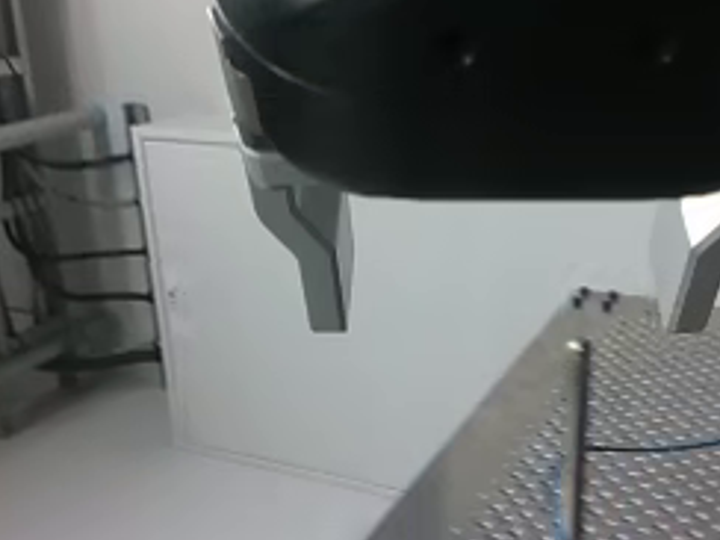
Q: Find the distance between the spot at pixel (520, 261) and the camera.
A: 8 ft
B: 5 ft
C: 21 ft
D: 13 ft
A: B
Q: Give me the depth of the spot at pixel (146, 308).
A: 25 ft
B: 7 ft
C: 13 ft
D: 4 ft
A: B
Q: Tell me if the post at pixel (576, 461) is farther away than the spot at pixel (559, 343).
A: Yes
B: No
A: B
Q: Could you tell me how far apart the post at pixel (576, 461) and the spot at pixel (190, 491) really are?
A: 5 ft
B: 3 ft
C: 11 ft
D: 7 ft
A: A
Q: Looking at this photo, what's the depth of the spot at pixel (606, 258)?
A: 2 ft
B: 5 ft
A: B
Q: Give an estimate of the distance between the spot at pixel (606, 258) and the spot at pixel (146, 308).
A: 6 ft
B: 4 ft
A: B
